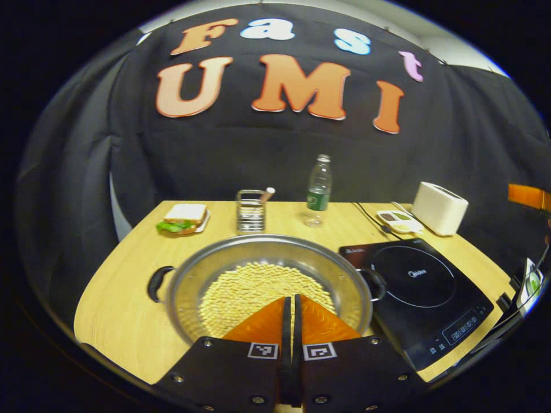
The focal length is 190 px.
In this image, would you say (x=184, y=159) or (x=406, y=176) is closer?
(x=184, y=159)

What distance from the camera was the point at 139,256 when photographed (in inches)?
12.59

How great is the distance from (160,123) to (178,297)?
72.4 cm

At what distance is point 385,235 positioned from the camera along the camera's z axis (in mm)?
487

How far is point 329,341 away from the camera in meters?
0.072

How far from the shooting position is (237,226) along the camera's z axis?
1.538ft

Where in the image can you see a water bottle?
(318,189)

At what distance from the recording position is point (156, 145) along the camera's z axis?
2.016 ft

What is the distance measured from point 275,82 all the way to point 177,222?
64.6cm

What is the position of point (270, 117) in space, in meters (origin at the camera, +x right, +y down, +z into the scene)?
(-0.026, -0.388, 0.633)

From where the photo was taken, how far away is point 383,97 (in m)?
0.588

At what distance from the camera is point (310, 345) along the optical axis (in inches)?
2.63

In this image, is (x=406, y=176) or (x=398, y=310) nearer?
(x=398, y=310)

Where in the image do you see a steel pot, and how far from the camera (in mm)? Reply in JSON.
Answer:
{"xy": [263, 243], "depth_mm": 329}

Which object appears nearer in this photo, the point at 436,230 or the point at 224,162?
the point at 436,230

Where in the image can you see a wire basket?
[250, 211]

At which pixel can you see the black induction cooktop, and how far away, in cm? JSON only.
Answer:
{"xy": [419, 286], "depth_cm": 22.9}

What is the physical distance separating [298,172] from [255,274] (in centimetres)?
56.2

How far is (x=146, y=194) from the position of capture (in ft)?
2.324

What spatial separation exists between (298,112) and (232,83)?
0.297 m

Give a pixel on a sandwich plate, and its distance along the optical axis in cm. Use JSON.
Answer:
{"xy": [181, 218], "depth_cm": 42.0}

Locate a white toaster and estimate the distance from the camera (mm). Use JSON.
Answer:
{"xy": [439, 207], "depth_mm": 459}

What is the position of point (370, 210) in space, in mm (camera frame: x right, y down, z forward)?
(382, 16, 670)
